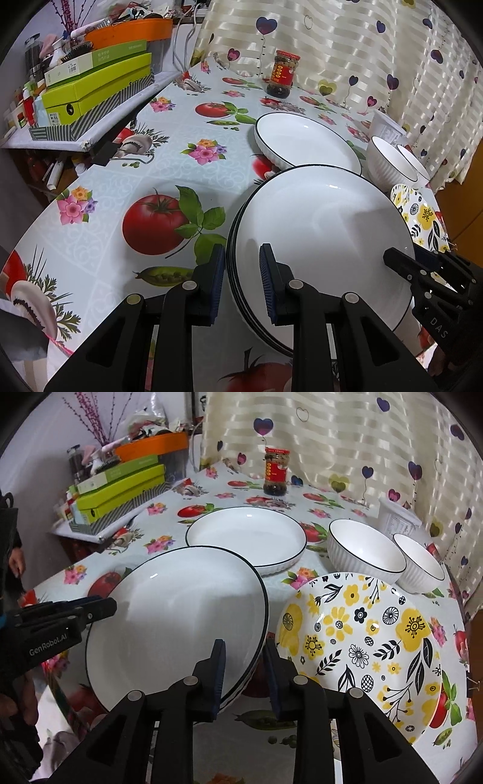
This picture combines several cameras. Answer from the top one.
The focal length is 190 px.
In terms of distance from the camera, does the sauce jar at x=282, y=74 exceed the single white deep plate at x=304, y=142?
yes
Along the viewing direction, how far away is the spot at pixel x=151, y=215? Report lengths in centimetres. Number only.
17.0
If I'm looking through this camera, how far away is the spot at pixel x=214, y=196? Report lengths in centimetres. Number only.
19.7
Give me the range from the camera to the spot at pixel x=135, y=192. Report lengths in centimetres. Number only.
18.3
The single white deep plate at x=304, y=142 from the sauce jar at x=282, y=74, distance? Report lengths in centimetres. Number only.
24.3
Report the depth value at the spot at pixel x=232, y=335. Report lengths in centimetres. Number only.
11.6
